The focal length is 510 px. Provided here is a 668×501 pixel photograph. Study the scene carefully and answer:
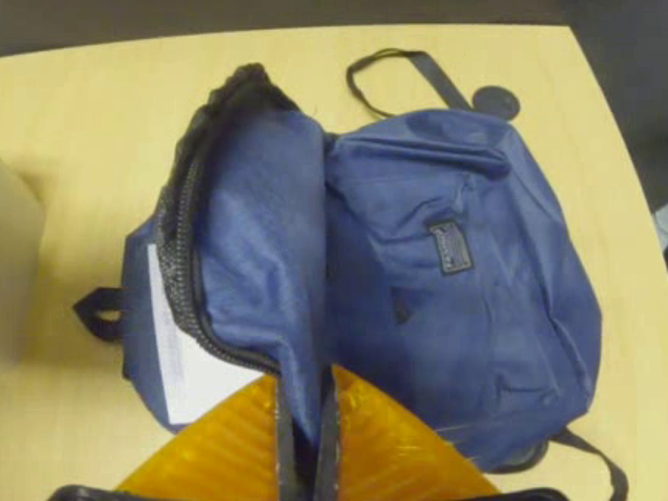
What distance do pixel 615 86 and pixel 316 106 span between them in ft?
1.517

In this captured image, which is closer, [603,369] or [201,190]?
[201,190]

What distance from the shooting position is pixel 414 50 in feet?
1.936

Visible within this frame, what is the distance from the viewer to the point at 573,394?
363 millimetres

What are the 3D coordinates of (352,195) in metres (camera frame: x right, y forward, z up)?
(0.016, 0.418, 0.052)

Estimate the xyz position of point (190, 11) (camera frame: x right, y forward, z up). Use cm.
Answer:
(-17.9, 56.6, 34.1)

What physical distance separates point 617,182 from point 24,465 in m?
0.707

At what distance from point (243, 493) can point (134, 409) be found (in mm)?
392

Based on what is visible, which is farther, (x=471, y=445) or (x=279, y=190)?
(x=471, y=445)

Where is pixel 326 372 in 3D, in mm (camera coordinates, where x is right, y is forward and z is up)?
(-2, 143, -40)

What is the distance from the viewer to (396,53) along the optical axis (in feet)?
1.925

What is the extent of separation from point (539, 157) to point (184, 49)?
0.470m

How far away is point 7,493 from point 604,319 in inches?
24.53

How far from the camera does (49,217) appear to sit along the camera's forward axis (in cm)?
50.8

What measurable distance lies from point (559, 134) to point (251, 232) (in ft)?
1.647

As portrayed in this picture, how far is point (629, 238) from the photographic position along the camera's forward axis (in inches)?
18.84

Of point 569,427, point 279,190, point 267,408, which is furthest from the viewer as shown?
point 569,427

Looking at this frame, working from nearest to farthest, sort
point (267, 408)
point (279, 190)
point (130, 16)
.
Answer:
point (267, 408)
point (279, 190)
point (130, 16)

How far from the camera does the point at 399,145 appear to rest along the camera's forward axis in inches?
16.59

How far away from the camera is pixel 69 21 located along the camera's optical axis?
568mm

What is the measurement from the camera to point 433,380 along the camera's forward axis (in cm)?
37.2

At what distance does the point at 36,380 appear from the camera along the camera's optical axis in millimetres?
433

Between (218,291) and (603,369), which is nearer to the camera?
(218,291)
